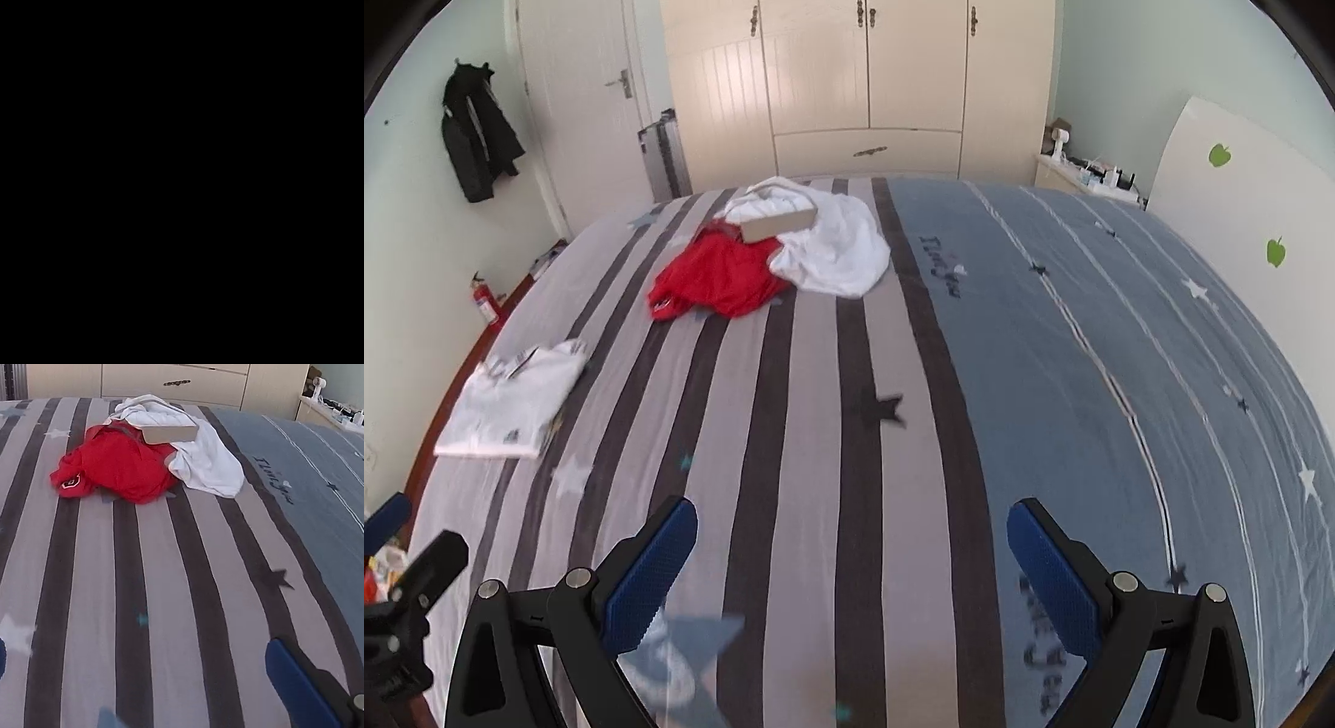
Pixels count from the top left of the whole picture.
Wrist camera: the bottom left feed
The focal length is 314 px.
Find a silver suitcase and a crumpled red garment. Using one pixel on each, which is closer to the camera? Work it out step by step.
Silver suitcase: pixel (6, 365), depth ≈ 140.7 cm
Crumpled red garment: pixel (124, 469), depth ≈ 56.9 cm
Comparison: 56.9 < 140.7
Answer: crumpled red garment
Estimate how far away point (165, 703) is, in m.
0.316
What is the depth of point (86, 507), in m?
0.553
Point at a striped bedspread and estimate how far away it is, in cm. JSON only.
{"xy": [144, 576], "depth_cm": 45.0}
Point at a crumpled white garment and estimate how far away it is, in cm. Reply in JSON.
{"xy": [205, 454], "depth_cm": 63.7}
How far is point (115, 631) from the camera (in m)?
0.381
